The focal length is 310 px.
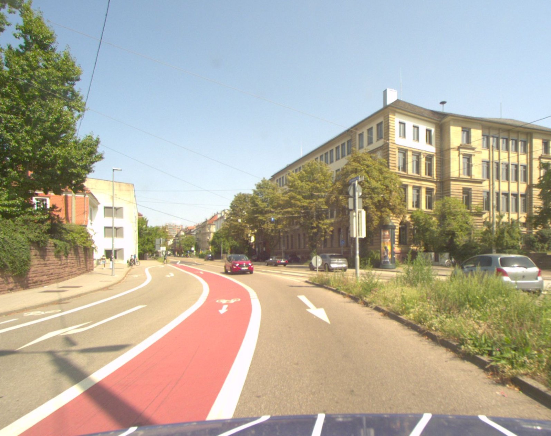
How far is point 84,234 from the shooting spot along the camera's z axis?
1136 inches

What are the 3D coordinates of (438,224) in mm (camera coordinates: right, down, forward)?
(22260, 775, 39742)

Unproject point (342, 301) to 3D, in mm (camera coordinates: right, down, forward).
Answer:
(2438, 2914, 10550)

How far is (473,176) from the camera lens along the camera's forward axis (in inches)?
1557

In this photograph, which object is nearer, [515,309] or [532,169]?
[515,309]

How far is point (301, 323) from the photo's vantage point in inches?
290

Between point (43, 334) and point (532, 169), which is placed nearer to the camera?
point (43, 334)

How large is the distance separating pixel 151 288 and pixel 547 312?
18120 millimetres

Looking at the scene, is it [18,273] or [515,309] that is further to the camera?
[18,273]

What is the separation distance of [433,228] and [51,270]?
36.7 metres

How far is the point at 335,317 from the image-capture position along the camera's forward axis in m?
8.01

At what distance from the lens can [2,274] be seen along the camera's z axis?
1481 cm

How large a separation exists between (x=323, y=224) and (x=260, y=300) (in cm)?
3194

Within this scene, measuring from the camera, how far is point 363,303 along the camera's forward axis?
9.02 metres

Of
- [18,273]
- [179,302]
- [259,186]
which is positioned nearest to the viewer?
[179,302]

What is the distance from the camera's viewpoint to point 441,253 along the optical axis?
3245cm

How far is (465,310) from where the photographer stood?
520 cm

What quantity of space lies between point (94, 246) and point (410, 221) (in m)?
33.8

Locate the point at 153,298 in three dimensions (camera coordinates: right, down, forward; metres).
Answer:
(-4.93, 3.42, 13.74)

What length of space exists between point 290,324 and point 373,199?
2363 centimetres

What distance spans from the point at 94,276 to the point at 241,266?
11.7 m

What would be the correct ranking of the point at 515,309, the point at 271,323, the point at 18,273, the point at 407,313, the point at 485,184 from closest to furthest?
1. the point at 515,309
2. the point at 407,313
3. the point at 271,323
4. the point at 18,273
5. the point at 485,184

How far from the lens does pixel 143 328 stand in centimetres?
799
